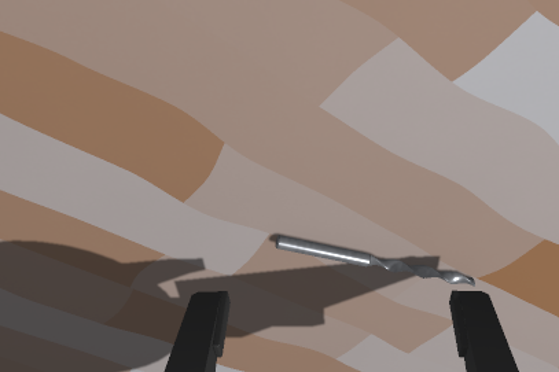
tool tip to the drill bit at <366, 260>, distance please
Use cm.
Close to 1.1 centimetres.
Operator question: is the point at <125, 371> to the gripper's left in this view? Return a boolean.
True
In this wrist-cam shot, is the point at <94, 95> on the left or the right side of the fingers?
Easy: left.
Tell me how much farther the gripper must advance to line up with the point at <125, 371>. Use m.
0.011 metres.
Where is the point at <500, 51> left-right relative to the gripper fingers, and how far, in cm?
Estimate: 2.8 centimetres right.
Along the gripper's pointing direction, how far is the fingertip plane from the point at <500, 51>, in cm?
The point at <500, 51>: 1.2 centimetres.
